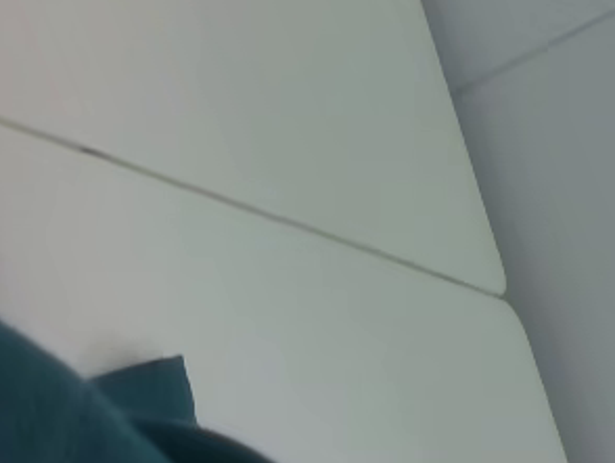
Give an estimate of the distance between the point at x=172, y=340 and the point at x=390, y=300. Measure in millimeters. Number only.

232

between the point at x=348, y=70 and the point at x=172, y=181 which is further from camera

point at x=348, y=70

Which is nearer to us in this shot, the point at x=55, y=170 or the point at x=327, y=147?

point at x=55, y=170

Who's farther from the camera here, the point at x=390, y=300 or the point at x=172, y=340?

point at x=390, y=300

how far between the point at x=348, y=70 and the point at x=427, y=177
Measure in millimeters. Number only.

101

Tell me the distance from the viewpoint to the point at x=427, y=177. Measure in millimeters. Number only.

895

Roughly how far is the point at x=55, y=170 from the point at x=172, y=181 in the actual scene? Measure in millimeters. Number only.

83

